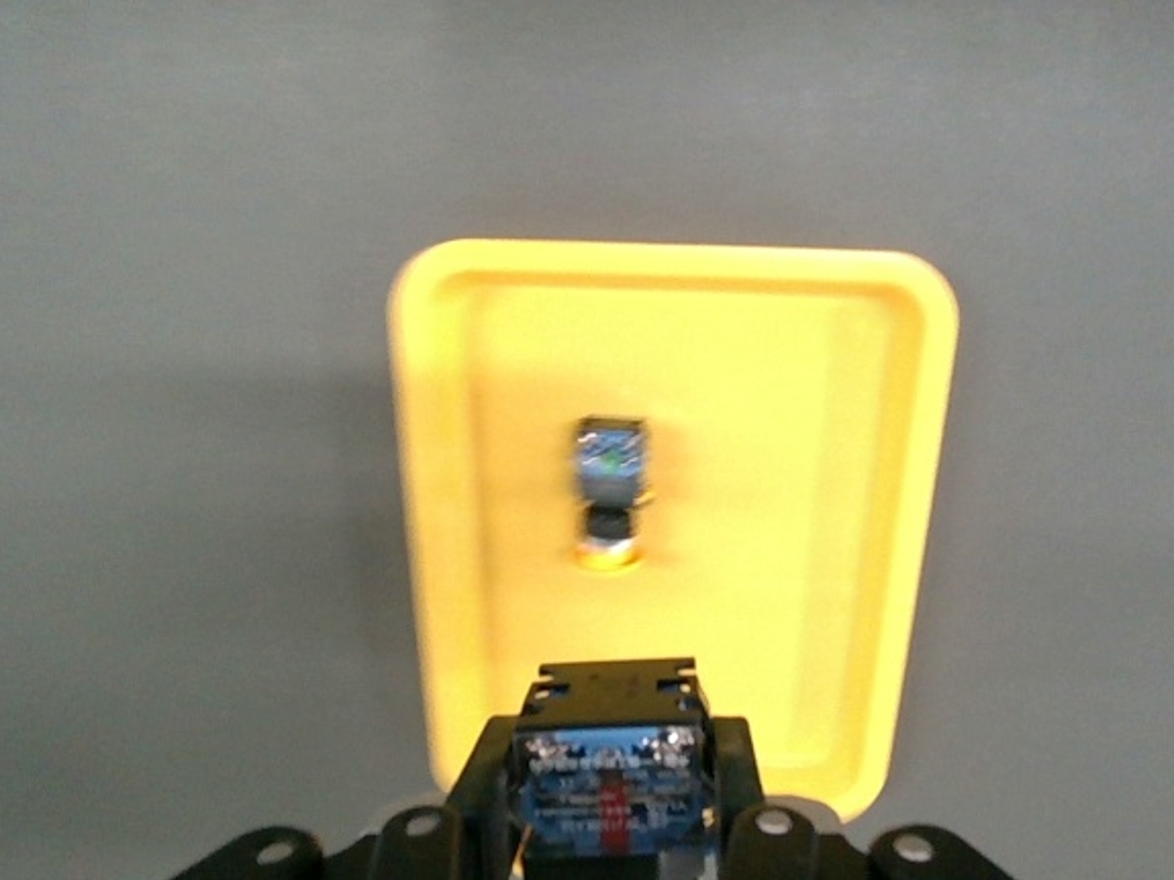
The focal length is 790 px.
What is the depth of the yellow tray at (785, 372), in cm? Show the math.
True size: about 26.9 cm
Edge pixels: (405, 496), (924, 540)
Size in pixels = sqrt((924 - 405)^2 + (540 - 496)^2) = 521 px
Depth = focal length * true size / size in pixels = 790 * 26.9 / 521 = 40.8 cm
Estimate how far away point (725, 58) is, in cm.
35.7
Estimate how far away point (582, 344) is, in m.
0.402
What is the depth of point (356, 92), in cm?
36.6
